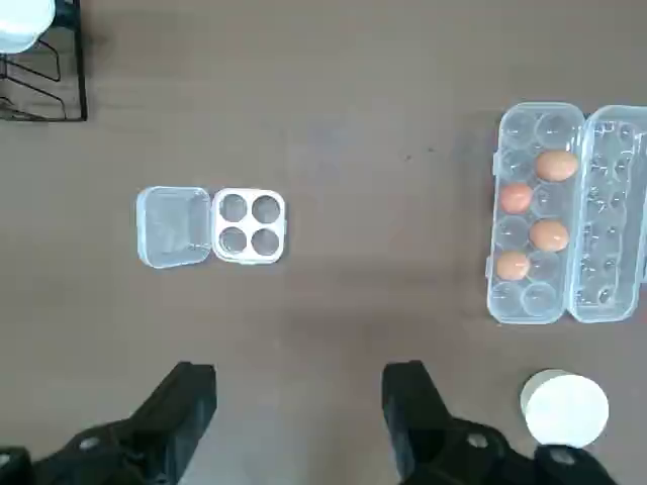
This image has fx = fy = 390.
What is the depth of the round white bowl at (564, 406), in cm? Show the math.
Physical span ≈ 12.8 cm
Opposite edges: (520, 403), (609, 413)
Span in the image = sqrt((609 - 520)^2 + (413 - 403)^2) = 90 px
Depth = focal length * physical span / span in the image = 390 * 12.8 / 90 = 55.5 cm
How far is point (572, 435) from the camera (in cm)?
58.6
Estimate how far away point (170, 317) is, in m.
0.61
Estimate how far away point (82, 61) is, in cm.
55.3
